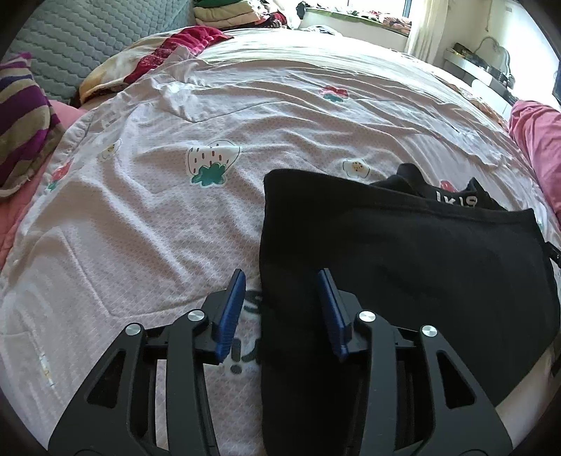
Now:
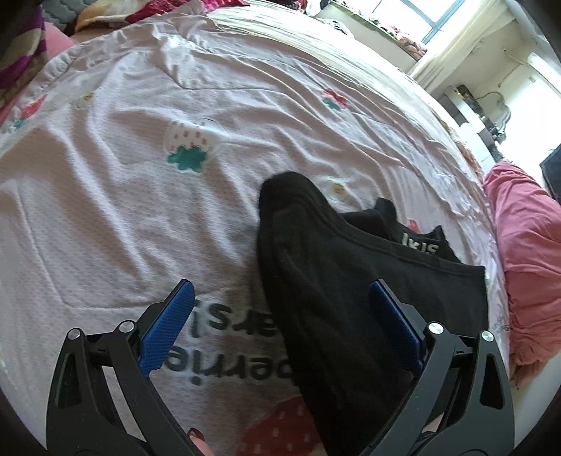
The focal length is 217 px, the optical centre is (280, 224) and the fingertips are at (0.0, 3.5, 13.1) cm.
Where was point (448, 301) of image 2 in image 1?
[501, 251]
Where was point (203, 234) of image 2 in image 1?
[232, 232]
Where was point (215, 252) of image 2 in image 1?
[245, 244]
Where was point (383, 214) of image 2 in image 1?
[407, 177]
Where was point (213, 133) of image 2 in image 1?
[226, 148]
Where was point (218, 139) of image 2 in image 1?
[232, 152]
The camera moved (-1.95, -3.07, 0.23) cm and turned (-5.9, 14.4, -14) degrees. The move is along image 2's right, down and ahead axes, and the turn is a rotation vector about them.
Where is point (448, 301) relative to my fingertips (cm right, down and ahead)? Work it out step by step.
Match in image 1: (501, 251)
Lens distortion: too large to triangulate
Estimated depth ≈ 20.0 cm
Right of the camera ≈ 21.3 cm
Down from the camera ≈ 9.8 cm
From the fingertips = (right, down, depth) - fingertips = (21.3, 9.8, 20.0) - (0.0, 3.5, 13.1) = (21.3, 6.3, 6.9) cm
Between the fingers? no
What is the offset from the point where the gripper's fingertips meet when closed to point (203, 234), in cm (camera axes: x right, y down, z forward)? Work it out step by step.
Match in image 1: (232, 232)
Lens distortion: small
Without the rotation = (232, 232) rotated by (5.9, -14.4, 14) degrees = (172, 189)
Shift in y = 189 - 234 = -45 px
Pixels from centre = 189 - 224 = -35 px
Depth = (focal length · move down - pixels from centre · move ahead) / shift = (217 · (-3.07) - (-35) · 0.23) / (-45) = (-666.19 - (-8.05)) / (-45) = -658.14 / (-45) = 14.6 cm
Right of the camera ≈ -5.4 cm
Down from the camera ≈ 0.7 cm
From the fingertips = (right, down, depth) - fingertips = (-5.4, 0.7, 14.6) - (0.0, 3.5, 13.1) = (-5.4, -2.8, 1.5) cm
Between the fingers? no
